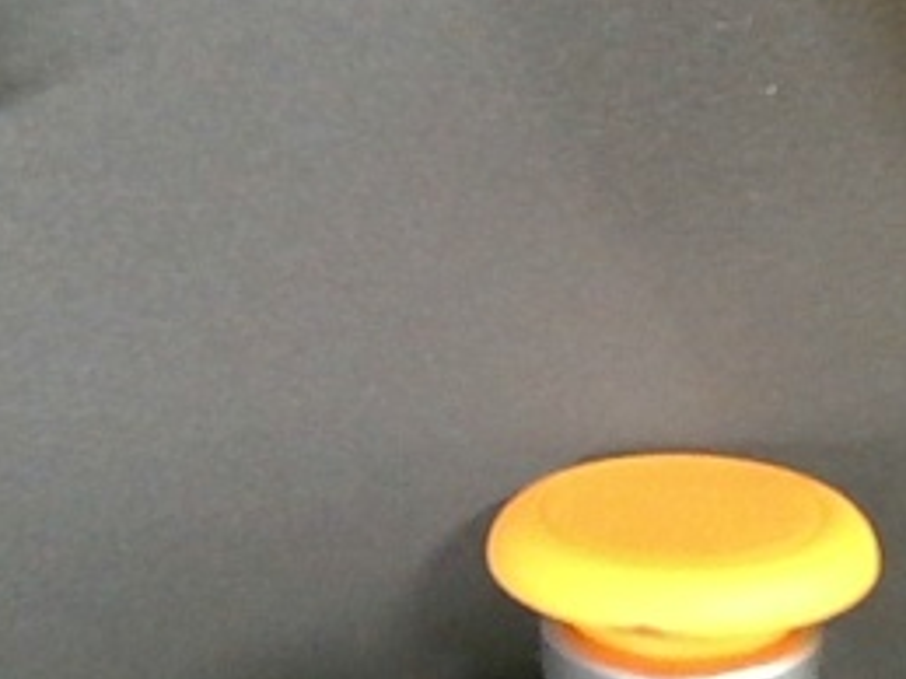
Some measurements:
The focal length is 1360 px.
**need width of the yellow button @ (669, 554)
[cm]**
I'd say 3.9cm.

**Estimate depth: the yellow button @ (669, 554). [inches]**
About 5.1in from the camera.

